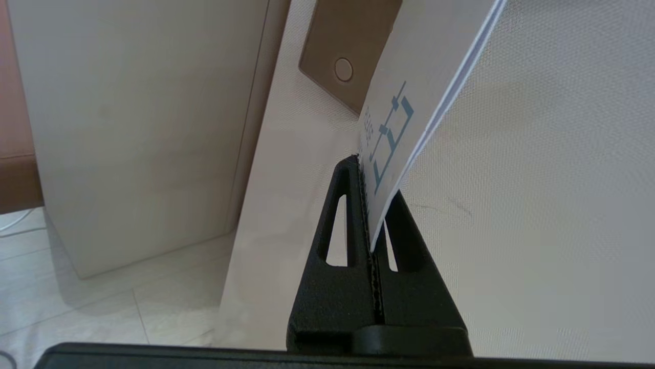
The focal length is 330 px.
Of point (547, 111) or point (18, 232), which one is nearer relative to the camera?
point (547, 111)

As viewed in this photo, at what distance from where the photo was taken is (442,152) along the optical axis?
0.209 m

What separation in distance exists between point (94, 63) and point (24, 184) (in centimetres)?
28.7

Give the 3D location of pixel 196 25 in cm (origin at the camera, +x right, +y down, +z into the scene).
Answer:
(-21.1, -25.5, 52.9)

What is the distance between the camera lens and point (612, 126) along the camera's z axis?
0.482 feet

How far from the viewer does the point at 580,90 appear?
5.90 inches

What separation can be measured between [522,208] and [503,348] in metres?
0.109

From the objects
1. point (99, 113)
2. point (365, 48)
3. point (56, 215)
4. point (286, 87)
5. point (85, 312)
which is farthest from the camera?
point (85, 312)

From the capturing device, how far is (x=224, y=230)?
1.029m

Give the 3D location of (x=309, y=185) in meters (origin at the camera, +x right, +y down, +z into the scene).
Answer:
(-0.016, 0.001, 0.300)

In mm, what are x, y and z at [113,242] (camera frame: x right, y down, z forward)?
(-525, 142, 804)

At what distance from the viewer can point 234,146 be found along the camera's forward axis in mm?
777

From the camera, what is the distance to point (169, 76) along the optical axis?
1.865 feet

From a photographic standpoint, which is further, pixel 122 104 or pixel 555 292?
pixel 122 104

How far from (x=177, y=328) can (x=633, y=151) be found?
0.952 metres

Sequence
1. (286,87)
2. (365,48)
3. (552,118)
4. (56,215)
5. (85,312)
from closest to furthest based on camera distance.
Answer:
1. (552,118)
2. (365,48)
3. (286,87)
4. (56,215)
5. (85,312)

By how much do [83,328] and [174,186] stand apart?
418 millimetres

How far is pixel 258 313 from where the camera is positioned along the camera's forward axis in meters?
0.493

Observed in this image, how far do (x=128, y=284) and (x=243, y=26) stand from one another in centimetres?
73.8

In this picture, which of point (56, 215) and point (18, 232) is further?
point (18, 232)

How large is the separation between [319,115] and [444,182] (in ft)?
0.354

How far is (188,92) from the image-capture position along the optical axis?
1.998 ft

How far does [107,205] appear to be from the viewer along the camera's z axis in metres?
0.705
